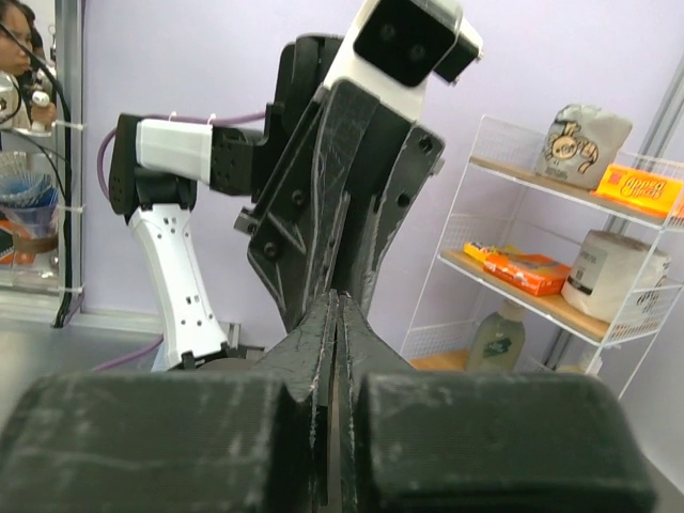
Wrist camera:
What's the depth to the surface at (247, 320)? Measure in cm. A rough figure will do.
About 82 cm from the camera.
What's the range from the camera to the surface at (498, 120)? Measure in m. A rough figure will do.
It's about 0.72 m away.
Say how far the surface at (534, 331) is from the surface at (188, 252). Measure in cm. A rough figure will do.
About 76 cm apart.
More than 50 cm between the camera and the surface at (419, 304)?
yes
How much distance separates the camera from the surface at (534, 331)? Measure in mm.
Somewhere near 923 mm.
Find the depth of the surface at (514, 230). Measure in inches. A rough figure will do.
That's 33 in.
